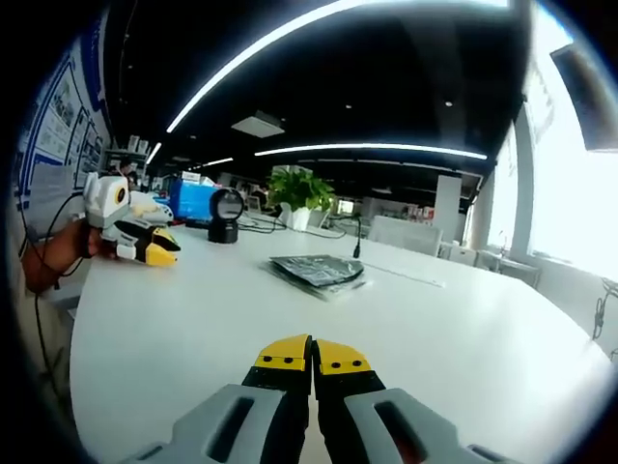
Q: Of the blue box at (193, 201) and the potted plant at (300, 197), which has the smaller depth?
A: The blue box is the nearer one.
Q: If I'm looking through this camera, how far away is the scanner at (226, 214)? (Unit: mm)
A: 458 millimetres, roughly.
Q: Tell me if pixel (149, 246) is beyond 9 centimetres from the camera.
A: yes
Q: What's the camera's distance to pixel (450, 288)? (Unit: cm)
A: 39.1 centimetres, roughly.
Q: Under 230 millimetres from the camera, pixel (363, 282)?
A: no
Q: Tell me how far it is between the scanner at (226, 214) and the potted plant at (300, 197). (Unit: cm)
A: About 54.6 centimetres, straight-line.
